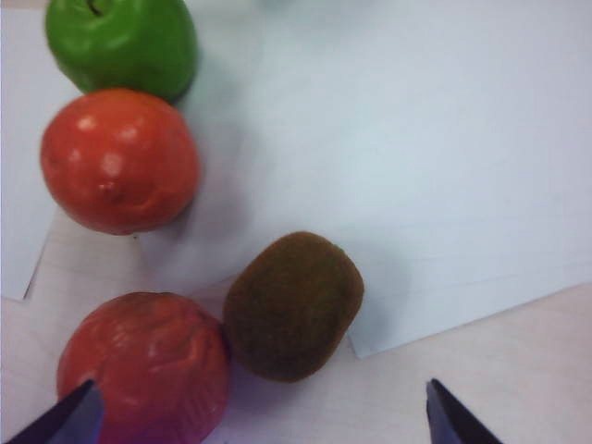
Euclidean the orange at pixel (143, 364)–the apple at pixel (125, 42) (inches):
6.2
depth reading for the kiwi (inches):
7.2
the kiwi - width (inches):
2.7
